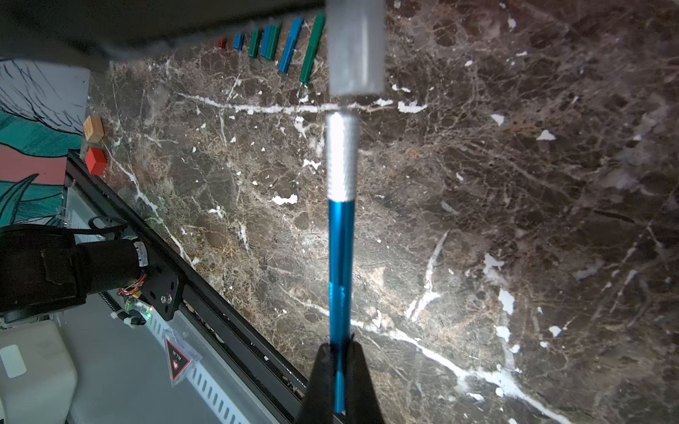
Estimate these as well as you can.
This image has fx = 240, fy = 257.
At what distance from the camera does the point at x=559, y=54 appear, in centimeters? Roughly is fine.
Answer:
about 14 centimeters
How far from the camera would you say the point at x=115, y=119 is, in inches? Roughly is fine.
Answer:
about 15 inches
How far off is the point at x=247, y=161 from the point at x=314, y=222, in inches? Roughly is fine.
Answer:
about 4 inches
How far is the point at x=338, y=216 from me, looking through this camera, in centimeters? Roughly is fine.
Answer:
about 7 centimeters
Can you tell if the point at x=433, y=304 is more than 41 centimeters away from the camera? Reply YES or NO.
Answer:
NO
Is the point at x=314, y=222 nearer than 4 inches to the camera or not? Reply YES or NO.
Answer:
NO
